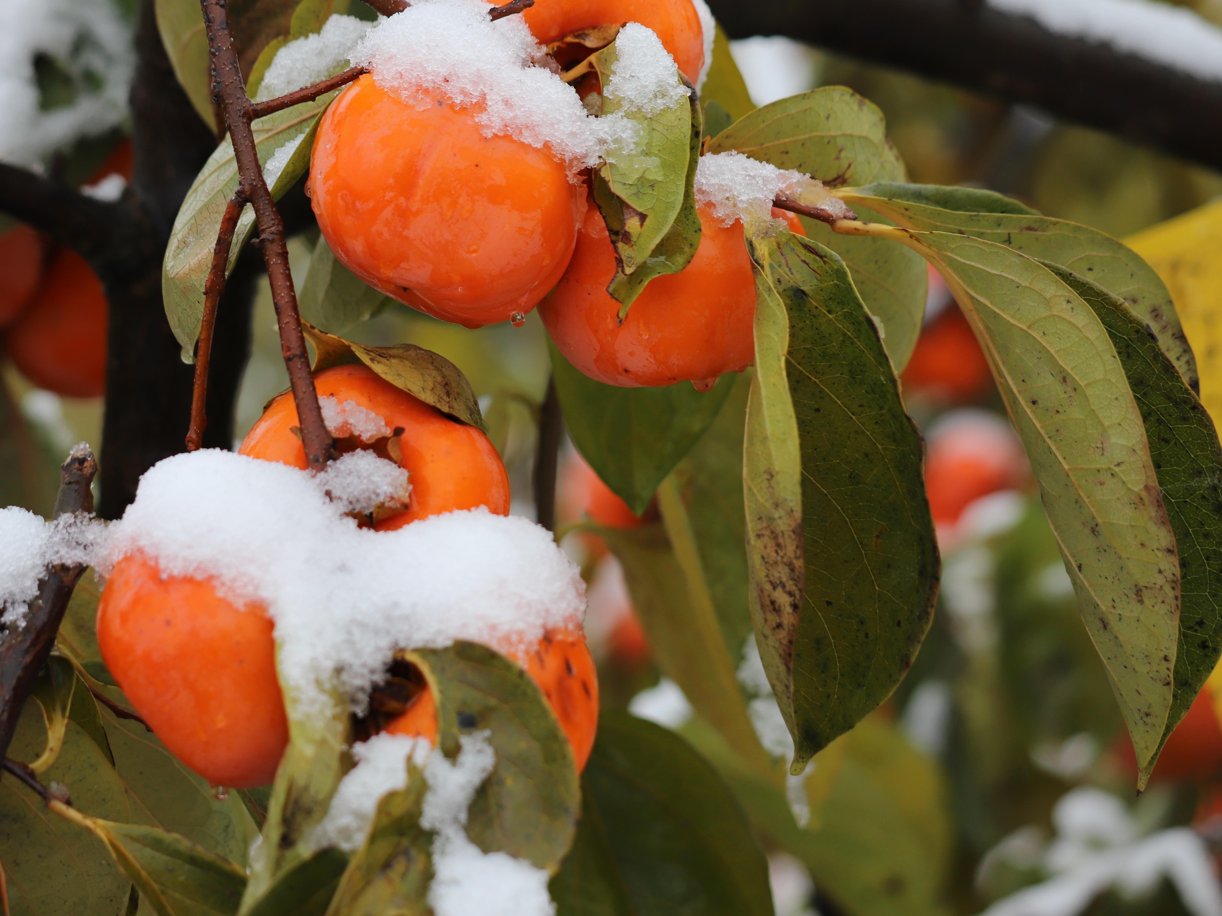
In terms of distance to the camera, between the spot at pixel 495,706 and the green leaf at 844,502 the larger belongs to the green leaf at 844,502.
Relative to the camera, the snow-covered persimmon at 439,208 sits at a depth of 395 mm.
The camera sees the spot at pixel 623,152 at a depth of 401 mm.
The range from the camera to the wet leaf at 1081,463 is 431 mm.
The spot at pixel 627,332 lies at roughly 424 mm from the camera.
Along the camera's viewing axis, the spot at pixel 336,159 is 403 mm out.
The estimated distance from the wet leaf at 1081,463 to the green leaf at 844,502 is 64 mm.
